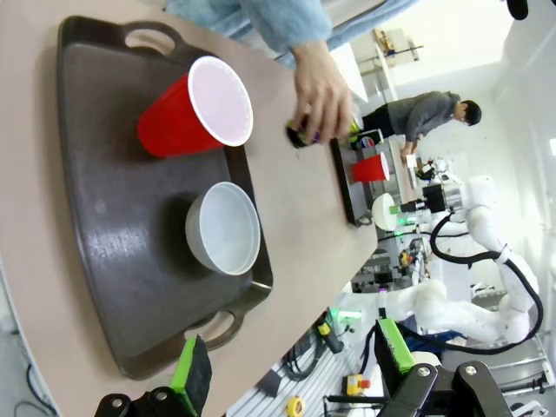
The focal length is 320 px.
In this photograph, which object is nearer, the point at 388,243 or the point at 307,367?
the point at 307,367

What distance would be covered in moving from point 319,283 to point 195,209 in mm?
423

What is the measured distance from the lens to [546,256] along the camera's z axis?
11.259 feet

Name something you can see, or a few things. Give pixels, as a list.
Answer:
- dark can (300, 135)

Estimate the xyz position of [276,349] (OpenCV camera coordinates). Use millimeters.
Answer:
(-2, 230, 499)

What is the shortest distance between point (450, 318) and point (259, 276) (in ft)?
2.469

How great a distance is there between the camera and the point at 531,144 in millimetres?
3498

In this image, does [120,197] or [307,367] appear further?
[307,367]

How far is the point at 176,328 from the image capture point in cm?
33.6

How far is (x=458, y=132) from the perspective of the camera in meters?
4.433

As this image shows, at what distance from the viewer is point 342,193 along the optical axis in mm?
929

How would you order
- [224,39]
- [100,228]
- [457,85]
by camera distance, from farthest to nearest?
[457,85], [224,39], [100,228]

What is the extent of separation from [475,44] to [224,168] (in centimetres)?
471.6

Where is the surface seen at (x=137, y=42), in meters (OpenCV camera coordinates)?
(-0.180, -0.220, 0.336)

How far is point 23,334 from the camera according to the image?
185 mm

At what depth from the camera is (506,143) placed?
4056 millimetres

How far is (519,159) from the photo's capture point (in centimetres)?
388.0

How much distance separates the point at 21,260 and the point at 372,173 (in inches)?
39.98
